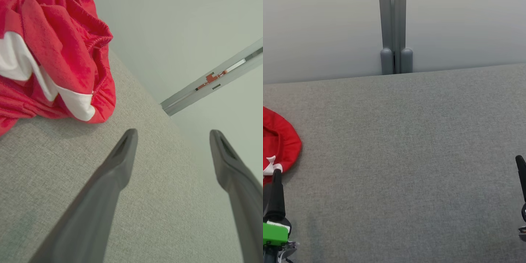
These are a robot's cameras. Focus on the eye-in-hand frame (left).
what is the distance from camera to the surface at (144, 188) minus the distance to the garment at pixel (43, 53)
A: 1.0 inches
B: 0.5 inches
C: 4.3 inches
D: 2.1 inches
C
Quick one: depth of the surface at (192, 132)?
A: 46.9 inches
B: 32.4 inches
B
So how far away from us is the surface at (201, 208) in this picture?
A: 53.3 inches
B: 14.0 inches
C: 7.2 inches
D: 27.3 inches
B
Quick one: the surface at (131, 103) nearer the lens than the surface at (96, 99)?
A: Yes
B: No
B
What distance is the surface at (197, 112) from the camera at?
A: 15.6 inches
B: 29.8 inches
B
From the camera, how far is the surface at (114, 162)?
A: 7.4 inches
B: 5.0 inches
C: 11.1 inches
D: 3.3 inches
D
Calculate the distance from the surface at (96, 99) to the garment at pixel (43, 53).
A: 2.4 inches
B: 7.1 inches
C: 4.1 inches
C
